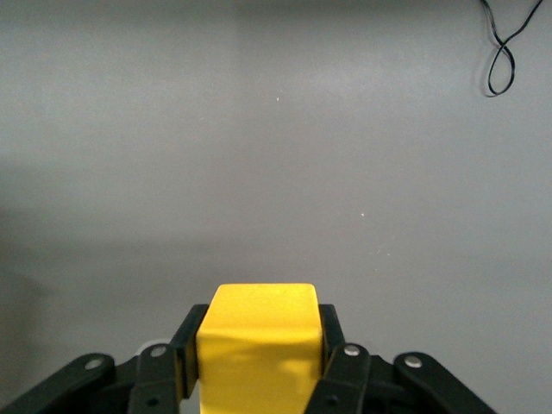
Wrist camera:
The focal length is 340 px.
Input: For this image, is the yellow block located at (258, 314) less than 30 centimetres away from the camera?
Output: Yes
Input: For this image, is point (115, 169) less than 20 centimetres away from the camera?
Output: No
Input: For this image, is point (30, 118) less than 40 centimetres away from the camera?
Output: No
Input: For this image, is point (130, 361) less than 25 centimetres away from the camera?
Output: Yes
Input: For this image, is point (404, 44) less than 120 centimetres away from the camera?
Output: Yes
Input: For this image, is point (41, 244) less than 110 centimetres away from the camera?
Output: Yes
